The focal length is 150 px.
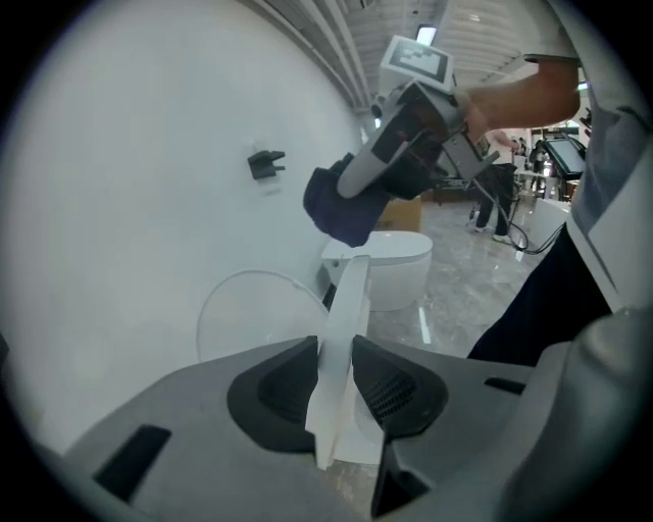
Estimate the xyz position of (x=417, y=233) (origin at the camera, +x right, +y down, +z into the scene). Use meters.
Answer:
(0.584, -0.188, 0.968)

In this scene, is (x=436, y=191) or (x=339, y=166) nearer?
(x=339, y=166)

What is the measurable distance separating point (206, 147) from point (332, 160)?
135.2cm

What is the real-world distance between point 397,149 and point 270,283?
304 mm

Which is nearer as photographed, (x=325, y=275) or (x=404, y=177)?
(x=404, y=177)

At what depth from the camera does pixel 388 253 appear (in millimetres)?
843

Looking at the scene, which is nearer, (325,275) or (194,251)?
(194,251)

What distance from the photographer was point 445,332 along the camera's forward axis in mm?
790

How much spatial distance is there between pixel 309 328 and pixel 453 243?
1.95 meters

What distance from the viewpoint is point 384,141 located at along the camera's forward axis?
108 millimetres

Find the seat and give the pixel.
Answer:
(347, 301)

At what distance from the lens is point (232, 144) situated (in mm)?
468

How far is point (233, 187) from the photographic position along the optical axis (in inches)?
19.79

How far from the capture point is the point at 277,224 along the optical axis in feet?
2.45

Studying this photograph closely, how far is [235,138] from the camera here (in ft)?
1.55

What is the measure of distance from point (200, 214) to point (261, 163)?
362 mm

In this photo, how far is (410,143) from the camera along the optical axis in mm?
105

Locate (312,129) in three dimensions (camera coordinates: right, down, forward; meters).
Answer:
(-0.167, -1.124, 1.076)
